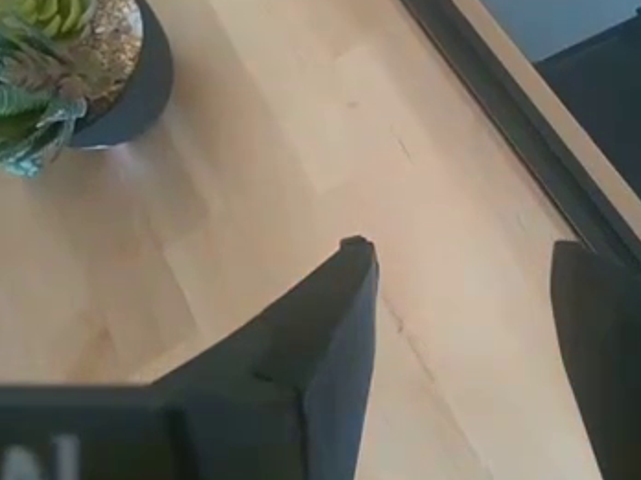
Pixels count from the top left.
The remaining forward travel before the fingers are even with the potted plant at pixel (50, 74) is 18.2cm.
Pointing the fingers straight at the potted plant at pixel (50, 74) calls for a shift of 17.6cm left and 0.6cm up.
